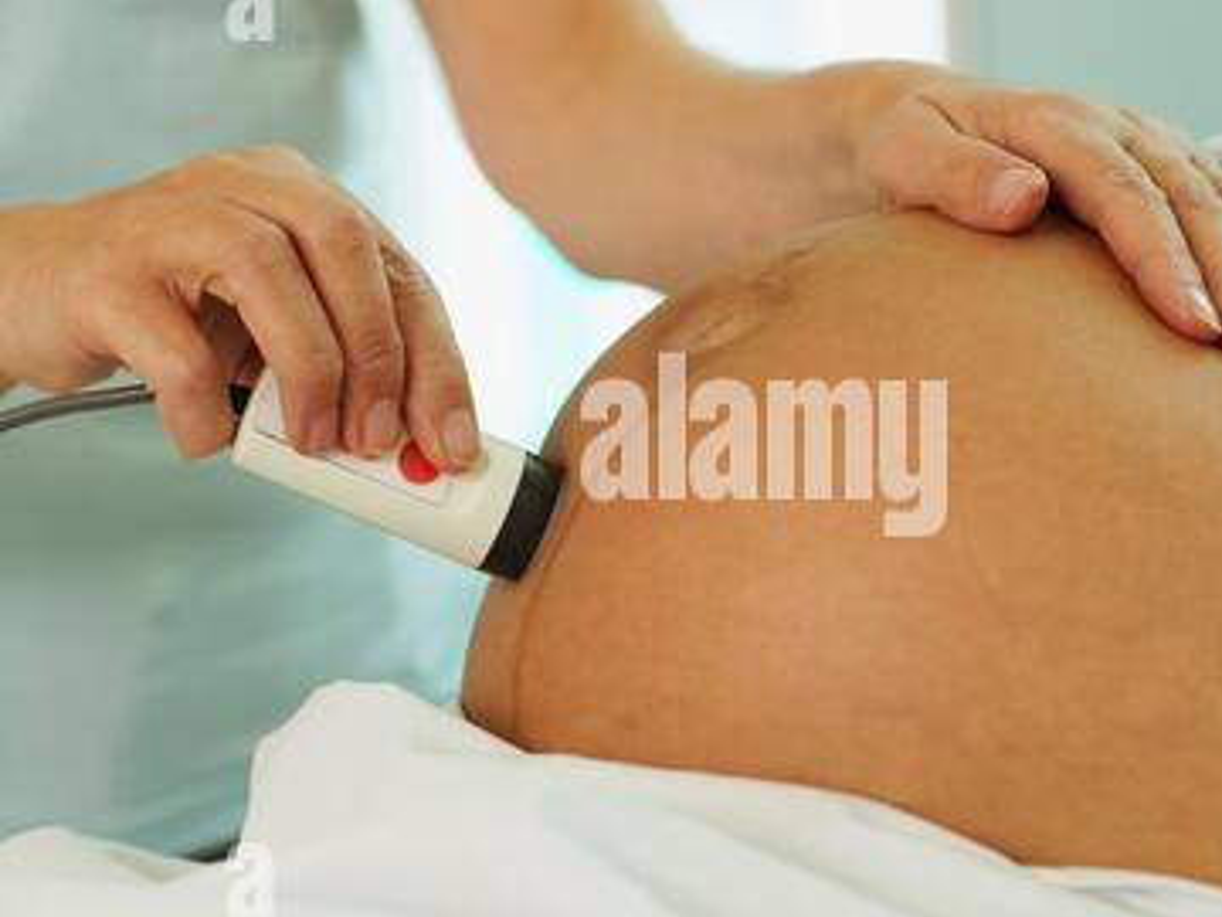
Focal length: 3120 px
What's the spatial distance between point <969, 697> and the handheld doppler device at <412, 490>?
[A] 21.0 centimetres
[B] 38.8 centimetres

A

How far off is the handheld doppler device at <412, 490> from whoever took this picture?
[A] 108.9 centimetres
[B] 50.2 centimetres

A

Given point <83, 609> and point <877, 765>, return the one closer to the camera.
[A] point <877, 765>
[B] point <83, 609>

A

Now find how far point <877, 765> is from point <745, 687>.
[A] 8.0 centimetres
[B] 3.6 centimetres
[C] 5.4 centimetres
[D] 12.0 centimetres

C

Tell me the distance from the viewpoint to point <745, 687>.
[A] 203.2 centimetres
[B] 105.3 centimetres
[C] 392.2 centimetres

B

